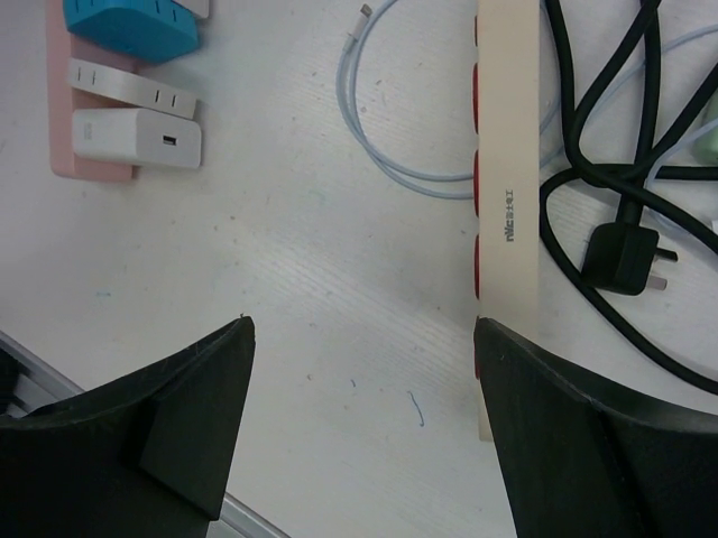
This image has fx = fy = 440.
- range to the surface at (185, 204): 31.8 cm.
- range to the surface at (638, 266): 21.1 cm.
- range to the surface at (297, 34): 28.6 cm.
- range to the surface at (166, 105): 28.2 cm.
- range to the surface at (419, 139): 26.9 cm.
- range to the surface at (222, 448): 11.7 cm.
